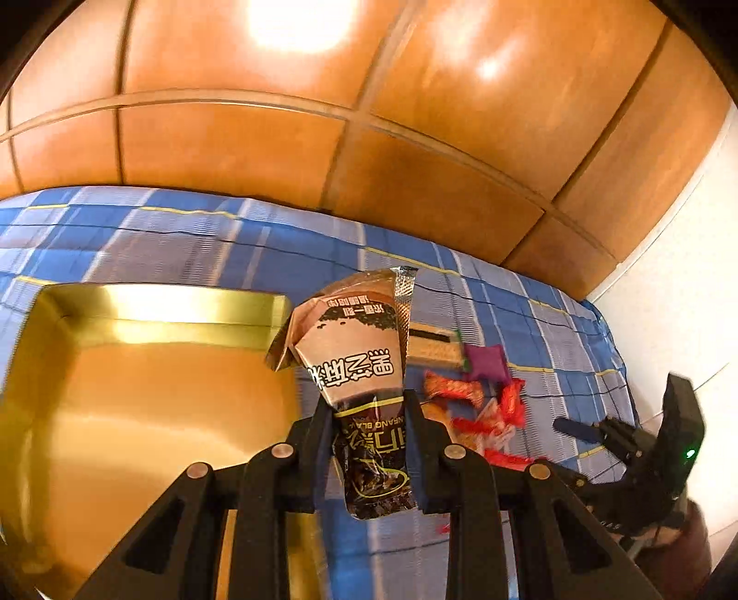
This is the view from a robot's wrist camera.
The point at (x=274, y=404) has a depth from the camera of 0.231 m.
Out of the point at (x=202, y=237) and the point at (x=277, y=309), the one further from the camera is the point at (x=202, y=237).
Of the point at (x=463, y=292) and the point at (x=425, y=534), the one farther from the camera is the point at (x=463, y=292).
